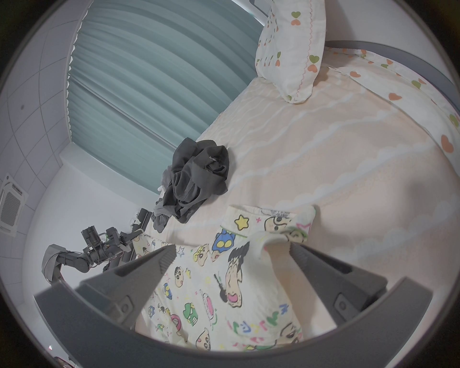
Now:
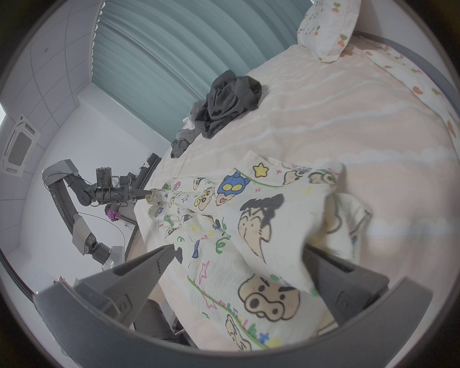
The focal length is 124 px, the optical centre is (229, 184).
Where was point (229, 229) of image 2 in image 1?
moved
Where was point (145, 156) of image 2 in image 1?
[134, 212]
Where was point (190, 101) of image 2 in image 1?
[166, 155]
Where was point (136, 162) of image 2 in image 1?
[127, 220]
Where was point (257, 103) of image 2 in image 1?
[225, 181]
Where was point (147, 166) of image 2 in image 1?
[138, 222]
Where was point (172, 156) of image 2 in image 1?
[155, 229]
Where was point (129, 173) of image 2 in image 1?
[121, 233]
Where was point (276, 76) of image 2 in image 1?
[241, 131]
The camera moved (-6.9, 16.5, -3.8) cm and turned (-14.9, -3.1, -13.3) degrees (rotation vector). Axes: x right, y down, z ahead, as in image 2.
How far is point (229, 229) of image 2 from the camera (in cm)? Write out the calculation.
Match in image 1: it moved, so can't triangulate
Estimated depth ≈ 11.2 cm
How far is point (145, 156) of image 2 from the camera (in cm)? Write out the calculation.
Match in image 1: (134, 212)
Lens distortion: too large to triangulate
Estimated depth ≈ 239.5 cm
